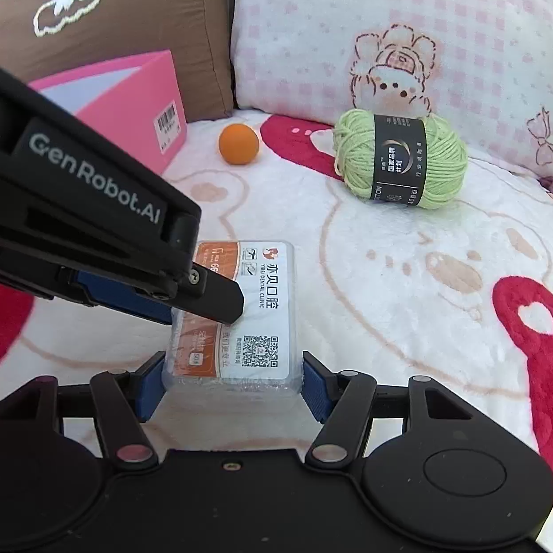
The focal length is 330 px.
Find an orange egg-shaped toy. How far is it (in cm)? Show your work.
Pixel: (237, 139)
Edges: (218, 144), (259, 144)
Span in the image = 259 - 218 = 41 px
Real span ≈ 3.9 cm
Depth = focal length · real span / span in the image = 330 · 3.9 / 41 = 31.4 cm
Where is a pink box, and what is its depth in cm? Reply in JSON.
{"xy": [129, 99], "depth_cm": 22.9}
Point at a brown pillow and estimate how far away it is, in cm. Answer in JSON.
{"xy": [107, 17], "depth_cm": 28.8}
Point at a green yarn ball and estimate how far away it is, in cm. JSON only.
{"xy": [353, 133], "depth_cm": 22.9}
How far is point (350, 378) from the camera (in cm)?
9.3
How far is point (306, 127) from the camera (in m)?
0.347
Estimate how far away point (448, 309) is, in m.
0.181
